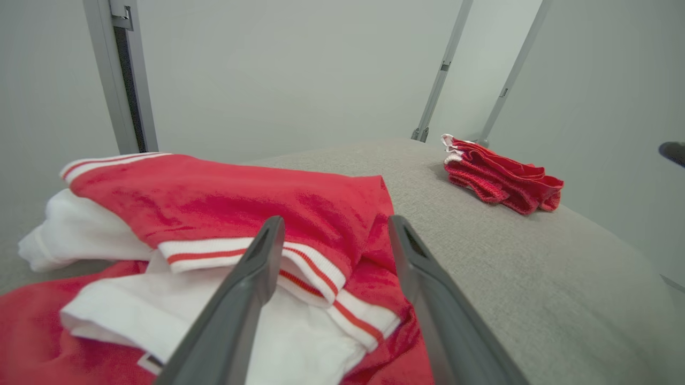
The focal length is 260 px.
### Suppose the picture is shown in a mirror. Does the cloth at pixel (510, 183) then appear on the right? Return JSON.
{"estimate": "no"}

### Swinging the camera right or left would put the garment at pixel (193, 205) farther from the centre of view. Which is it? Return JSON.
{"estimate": "right"}

